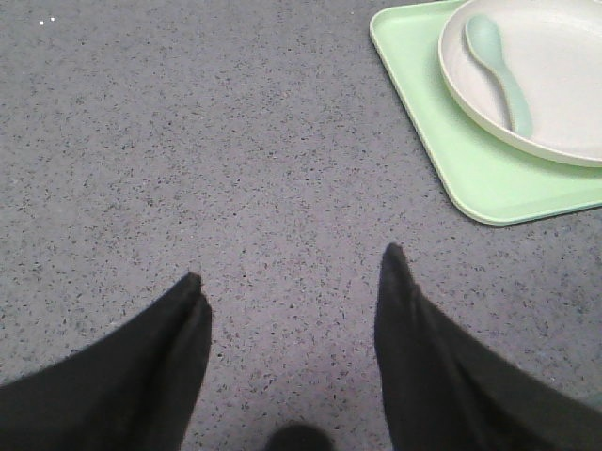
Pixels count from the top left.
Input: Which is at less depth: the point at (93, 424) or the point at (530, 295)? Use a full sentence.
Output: Weighing the point at (93, 424) against the point at (530, 295) for camera distance, the nearer is the point at (93, 424).
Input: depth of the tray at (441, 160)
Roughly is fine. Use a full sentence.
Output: The distance between the lens and the tray at (441, 160) is 38 cm.
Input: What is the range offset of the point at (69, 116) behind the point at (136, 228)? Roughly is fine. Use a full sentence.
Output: How much farther the point at (69, 116) is than the point at (136, 228) from the camera: 6 cm.
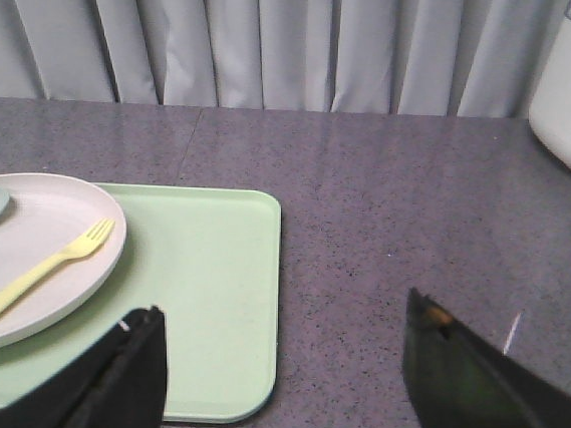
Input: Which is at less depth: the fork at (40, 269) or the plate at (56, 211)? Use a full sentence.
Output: Weighing the fork at (40, 269) against the plate at (56, 211) for camera distance, the nearer is the fork.
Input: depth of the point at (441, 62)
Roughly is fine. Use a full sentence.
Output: The distance between the lens and the point at (441, 62) is 68 cm.
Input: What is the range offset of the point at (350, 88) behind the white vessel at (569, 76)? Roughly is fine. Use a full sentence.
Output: How much farther the point at (350, 88) is than the white vessel at (569, 76) from the camera: 13 cm.
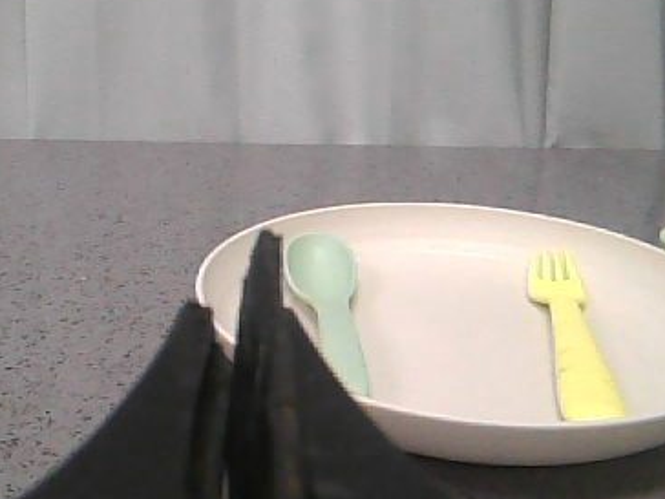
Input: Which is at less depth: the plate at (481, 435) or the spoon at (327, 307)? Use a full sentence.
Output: Weighing the plate at (481, 435) against the spoon at (327, 307) for camera distance, the nearer is the plate.
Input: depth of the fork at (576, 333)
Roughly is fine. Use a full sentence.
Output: The distance between the lens and the fork at (576, 333) is 39 cm.
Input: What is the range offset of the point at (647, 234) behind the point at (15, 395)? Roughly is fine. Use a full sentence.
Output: How much farther the point at (647, 234) is than the point at (15, 395) from the camera: 22 cm.
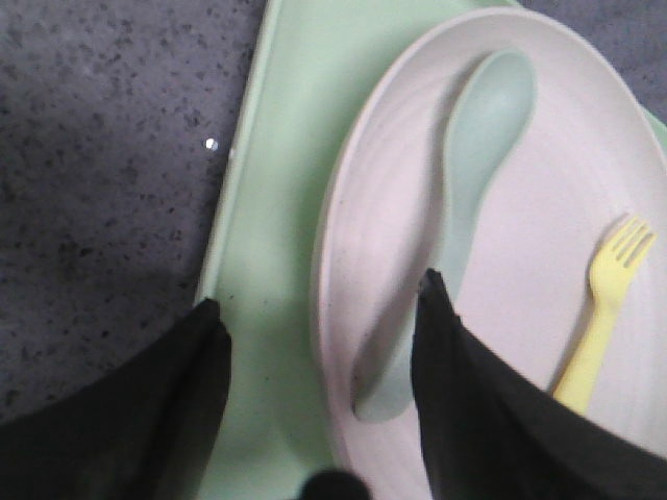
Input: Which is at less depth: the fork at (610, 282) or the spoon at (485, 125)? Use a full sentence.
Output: Weighing the fork at (610, 282) against the spoon at (485, 125) for camera distance, the nearer is the spoon.
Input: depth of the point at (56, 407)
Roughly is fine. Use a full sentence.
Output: The distance between the lens and the point at (56, 407) is 7 cm.
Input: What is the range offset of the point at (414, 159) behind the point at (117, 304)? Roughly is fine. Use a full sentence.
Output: How much farther the point at (414, 159) is than the point at (117, 304) from the camera: 6 cm.
